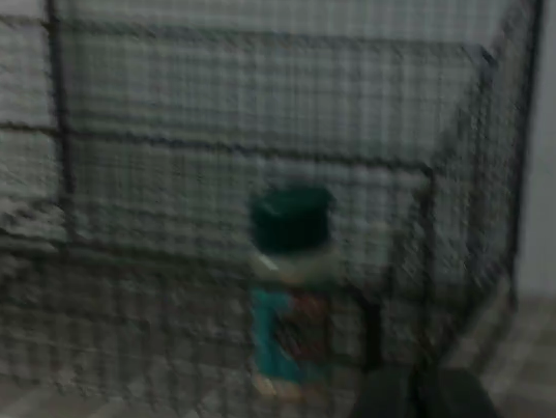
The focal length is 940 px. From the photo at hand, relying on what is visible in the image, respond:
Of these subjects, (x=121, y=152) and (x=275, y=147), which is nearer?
(x=275, y=147)

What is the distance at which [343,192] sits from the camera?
67.9cm

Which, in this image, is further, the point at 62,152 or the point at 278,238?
the point at 62,152

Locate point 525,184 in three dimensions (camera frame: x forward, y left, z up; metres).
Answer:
(0.623, -0.167, 0.017)

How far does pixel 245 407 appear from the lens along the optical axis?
58.0cm

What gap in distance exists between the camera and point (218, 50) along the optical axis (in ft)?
2.253

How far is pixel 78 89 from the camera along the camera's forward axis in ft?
2.498

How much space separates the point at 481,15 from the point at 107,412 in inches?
13.28

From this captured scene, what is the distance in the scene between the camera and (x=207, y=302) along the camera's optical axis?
726 mm

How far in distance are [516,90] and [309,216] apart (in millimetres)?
178

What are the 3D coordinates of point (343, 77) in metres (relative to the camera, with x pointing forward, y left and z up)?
(0.645, -0.045, 0.091)

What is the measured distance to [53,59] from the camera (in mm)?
760

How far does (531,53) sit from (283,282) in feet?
0.728

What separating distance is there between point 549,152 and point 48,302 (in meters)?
0.389

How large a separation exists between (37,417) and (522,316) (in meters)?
0.336

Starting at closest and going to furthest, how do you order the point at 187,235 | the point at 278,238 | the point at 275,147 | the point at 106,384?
the point at 278,238 < the point at 106,384 < the point at 275,147 < the point at 187,235

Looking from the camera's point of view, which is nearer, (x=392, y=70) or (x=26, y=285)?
(x=392, y=70)

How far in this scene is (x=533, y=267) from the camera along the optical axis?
2.104 feet

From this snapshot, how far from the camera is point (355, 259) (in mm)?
694

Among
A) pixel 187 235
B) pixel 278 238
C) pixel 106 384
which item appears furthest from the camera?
pixel 187 235

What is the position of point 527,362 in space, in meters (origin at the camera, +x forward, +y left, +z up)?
(0.609, -0.165, -0.102)

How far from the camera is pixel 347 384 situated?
0.582 meters

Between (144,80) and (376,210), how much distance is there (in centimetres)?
20.5
